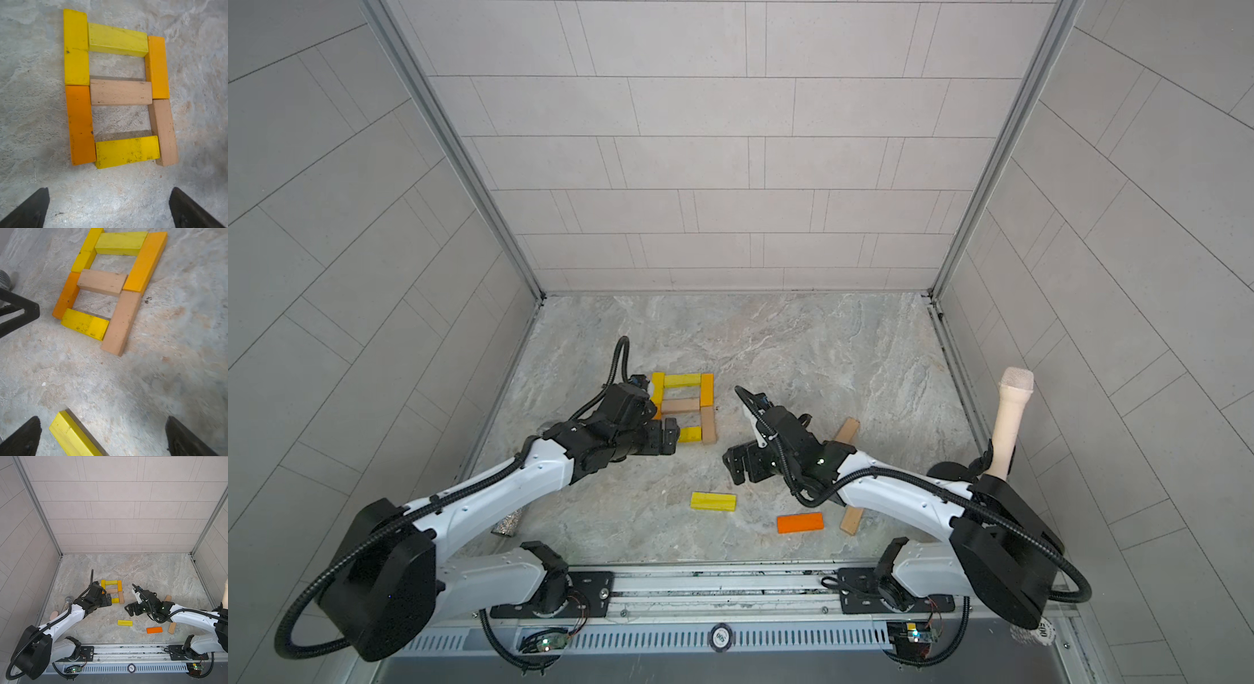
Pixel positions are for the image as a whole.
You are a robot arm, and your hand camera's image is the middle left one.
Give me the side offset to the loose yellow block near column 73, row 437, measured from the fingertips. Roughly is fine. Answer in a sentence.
The left/right displacement of the loose yellow block near column 73, row 437 relative to the tool tip is 38 mm to the left.
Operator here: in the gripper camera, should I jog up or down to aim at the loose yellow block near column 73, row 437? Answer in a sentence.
To face the loose yellow block near column 73, row 437 head-on, the arm should shift in its camera frame down.
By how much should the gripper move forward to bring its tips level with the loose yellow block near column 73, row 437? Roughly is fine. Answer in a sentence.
The fingertips would draw even with the loose yellow block near column 73, row 437 after a forward move of 44 mm.
